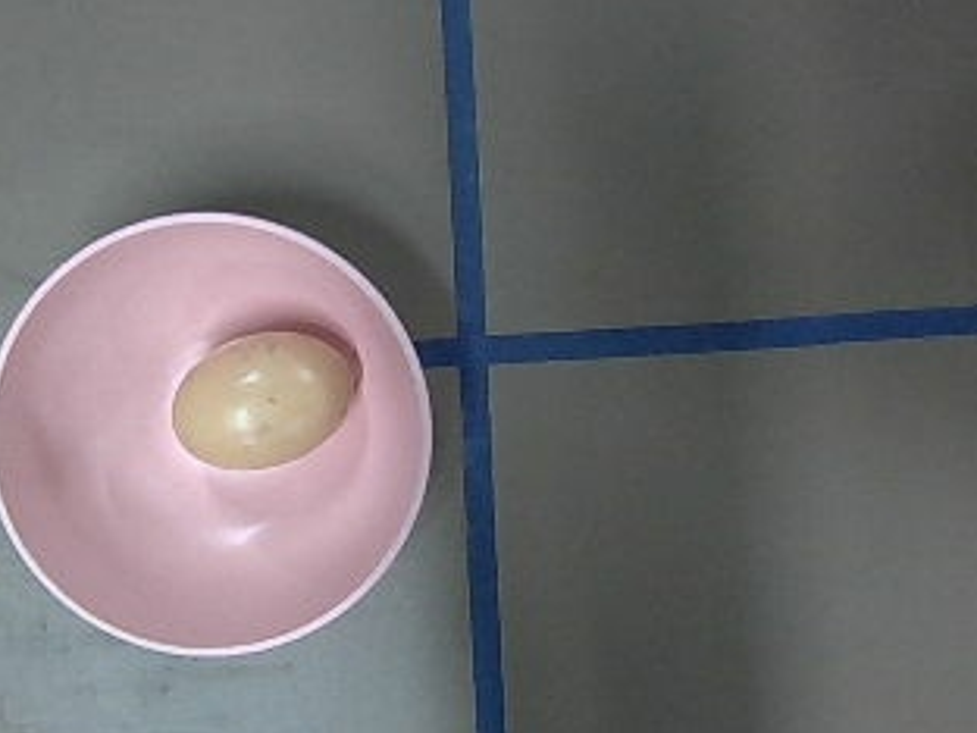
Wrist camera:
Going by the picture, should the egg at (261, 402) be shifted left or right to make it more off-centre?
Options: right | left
left
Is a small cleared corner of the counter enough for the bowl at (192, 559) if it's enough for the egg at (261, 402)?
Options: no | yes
no
